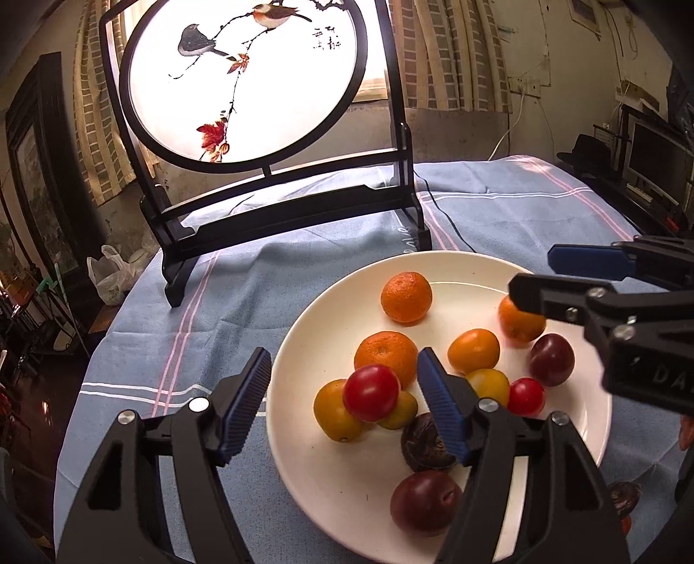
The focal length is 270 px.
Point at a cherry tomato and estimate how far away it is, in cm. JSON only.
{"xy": [372, 388], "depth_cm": 12.7}
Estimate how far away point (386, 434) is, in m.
0.157
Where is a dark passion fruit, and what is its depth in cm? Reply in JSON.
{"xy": [423, 447], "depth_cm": 12.7}
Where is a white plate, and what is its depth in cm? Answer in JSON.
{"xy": [343, 486], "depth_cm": 13.1}
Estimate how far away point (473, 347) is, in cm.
16.2
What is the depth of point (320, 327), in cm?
21.4
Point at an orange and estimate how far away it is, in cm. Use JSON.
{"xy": [406, 294], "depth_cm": 20.8}
